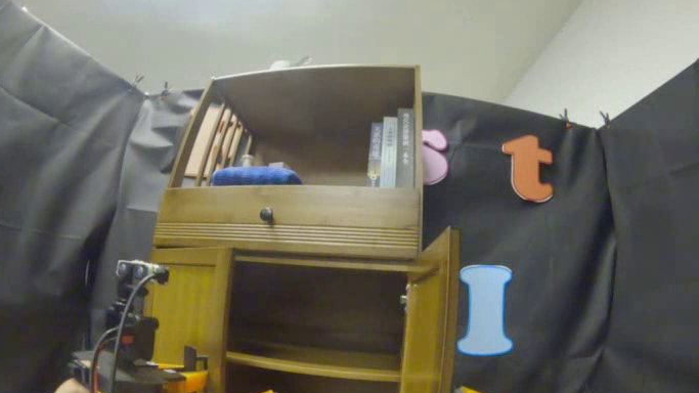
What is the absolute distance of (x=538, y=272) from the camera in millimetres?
861

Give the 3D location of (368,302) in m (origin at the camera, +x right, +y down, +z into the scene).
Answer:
(0.051, 0.318, 0.830)

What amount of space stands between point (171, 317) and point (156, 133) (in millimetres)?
895

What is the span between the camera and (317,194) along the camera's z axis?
636mm

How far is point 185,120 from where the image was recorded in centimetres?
116.0

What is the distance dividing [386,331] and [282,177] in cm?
51.9

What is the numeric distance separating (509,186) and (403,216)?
0.60 metres

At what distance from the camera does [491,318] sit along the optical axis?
835 millimetres

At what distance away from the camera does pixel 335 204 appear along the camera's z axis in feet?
2.04

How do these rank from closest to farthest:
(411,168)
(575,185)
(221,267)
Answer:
(221,267) → (411,168) → (575,185)

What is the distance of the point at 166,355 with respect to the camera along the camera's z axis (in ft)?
1.59

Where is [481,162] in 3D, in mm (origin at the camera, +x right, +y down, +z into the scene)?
(447, -149, 1064)

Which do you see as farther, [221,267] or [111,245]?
[111,245]

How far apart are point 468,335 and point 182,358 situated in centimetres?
76.5

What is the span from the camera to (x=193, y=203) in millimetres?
662

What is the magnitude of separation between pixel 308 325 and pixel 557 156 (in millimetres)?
1071

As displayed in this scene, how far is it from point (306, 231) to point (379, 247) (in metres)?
0.14

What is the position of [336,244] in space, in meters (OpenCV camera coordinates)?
(-0.024, 0.097, 0.590)

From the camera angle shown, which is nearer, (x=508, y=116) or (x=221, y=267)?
(x=221, y=267)

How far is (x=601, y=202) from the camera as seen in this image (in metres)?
0.89

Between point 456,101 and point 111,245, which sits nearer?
point 111,245

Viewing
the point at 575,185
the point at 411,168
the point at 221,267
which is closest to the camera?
the point at 221,267

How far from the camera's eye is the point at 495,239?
3.086 ft
